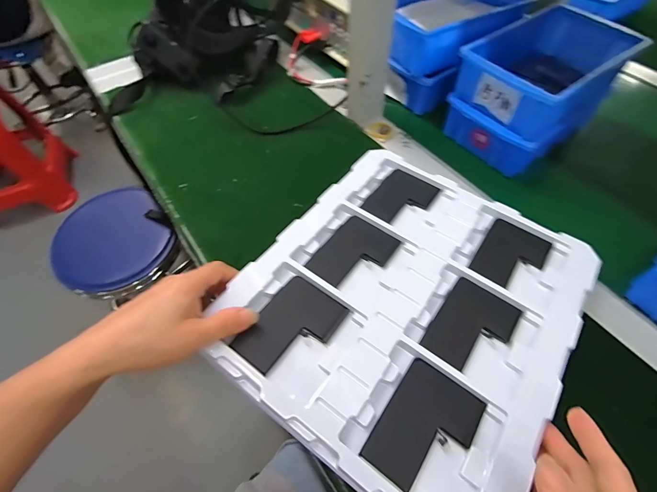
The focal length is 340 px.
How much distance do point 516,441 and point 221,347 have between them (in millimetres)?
240

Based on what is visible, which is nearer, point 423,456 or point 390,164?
point 423,456

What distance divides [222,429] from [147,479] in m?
0.230

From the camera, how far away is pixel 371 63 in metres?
0.447

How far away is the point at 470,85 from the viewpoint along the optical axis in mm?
438

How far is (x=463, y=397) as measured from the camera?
277 millimetres

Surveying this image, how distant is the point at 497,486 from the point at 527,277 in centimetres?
19.7

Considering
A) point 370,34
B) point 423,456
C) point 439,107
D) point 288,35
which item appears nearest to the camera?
point 423,456

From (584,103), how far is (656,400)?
13.95 inches

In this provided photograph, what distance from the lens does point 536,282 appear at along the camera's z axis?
13.55 inches

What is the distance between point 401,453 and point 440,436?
3.4 cm

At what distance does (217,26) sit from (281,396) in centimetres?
68.3

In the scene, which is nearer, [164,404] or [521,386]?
[521,386]

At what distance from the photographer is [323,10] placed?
0.604 meters

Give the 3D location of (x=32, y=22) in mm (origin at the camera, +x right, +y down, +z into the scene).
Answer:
(-1157, -875, 1319)

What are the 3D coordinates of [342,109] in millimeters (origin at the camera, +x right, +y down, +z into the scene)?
(22, -215, 532)

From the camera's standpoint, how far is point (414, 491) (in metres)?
0.240

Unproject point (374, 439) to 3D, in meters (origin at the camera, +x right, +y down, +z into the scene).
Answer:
(0.035, 0.147, 0.256)

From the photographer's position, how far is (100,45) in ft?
2.395

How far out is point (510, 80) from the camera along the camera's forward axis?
394 mm

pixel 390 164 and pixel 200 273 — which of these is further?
pixel 390 164

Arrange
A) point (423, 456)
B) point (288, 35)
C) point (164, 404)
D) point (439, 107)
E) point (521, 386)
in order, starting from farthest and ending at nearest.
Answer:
point (164, 404), point (288, 35), point (439, 107), point (521, 386), point (423, 456)

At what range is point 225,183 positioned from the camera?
0.471 meters
